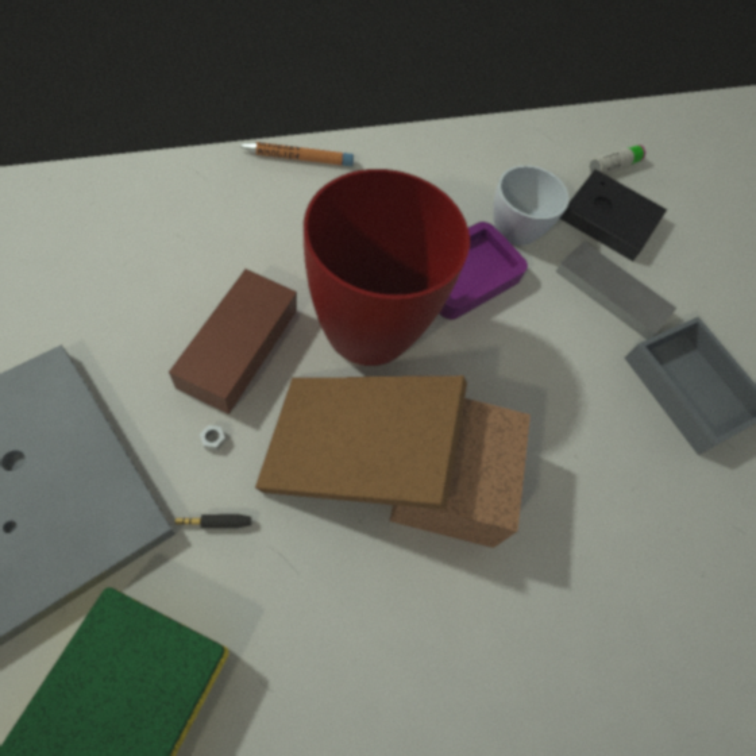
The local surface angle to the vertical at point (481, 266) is 90°.
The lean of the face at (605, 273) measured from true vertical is 90°.
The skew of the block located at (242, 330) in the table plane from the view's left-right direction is 65°.
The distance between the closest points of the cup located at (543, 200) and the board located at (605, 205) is 1.6 centimetres.
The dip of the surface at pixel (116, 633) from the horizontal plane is 0°.
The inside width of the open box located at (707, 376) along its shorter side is 5.0 centimetres.
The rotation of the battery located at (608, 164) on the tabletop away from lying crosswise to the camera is 27°.
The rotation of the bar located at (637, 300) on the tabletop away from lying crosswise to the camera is 43°.
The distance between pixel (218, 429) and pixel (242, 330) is 6.3 centimetres.
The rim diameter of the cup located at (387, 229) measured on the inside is 8.5 centimetres.
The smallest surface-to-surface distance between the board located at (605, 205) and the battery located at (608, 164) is 0.5 centimetres.
